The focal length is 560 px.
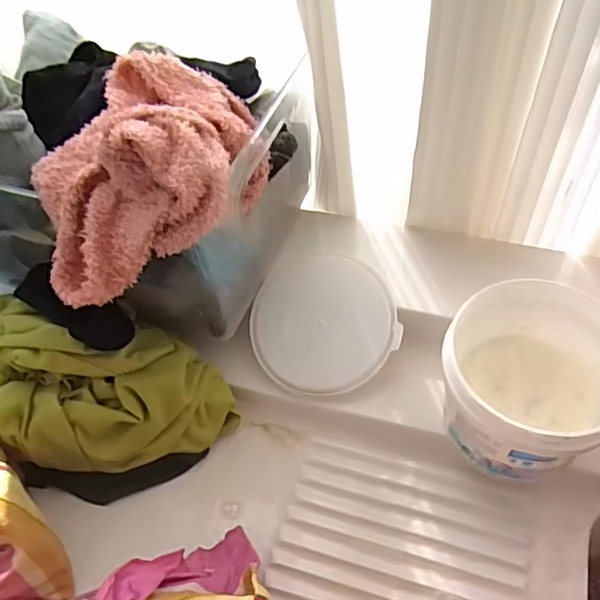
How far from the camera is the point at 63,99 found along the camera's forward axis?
0.477m

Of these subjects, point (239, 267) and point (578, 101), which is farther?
point (239, 267)

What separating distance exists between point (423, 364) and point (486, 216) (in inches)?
6.00

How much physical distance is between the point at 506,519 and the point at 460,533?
0.131 ft

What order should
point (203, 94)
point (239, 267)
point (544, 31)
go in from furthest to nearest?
point (239, 267)
point (203, 94)
point (544, 31)

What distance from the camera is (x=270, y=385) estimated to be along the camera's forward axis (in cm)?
48.4

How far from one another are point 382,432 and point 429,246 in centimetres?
19.1

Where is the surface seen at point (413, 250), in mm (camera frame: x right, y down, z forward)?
(109, -47, 532)

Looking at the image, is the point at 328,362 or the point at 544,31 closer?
the point at 544,31

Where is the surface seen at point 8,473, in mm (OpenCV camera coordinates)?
(-203, 122, 394)

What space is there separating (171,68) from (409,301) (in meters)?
0.258

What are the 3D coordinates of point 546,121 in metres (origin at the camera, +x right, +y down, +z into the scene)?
(0.174, -0.126, 0.392)

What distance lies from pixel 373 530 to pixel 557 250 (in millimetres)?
298

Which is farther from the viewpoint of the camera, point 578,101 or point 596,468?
point 596,468

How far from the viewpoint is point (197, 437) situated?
0.455 meters

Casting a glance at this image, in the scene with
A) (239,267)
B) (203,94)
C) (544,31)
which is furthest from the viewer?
(239,267)

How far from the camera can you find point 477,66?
36.7 centimetres

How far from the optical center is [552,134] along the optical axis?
40.2 centimetres

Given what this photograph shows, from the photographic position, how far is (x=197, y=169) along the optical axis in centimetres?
32.4

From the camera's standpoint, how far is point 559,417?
1.410ft

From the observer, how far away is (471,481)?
1.446 feet

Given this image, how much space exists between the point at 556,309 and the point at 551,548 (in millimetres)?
178

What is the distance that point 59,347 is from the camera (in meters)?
0.402
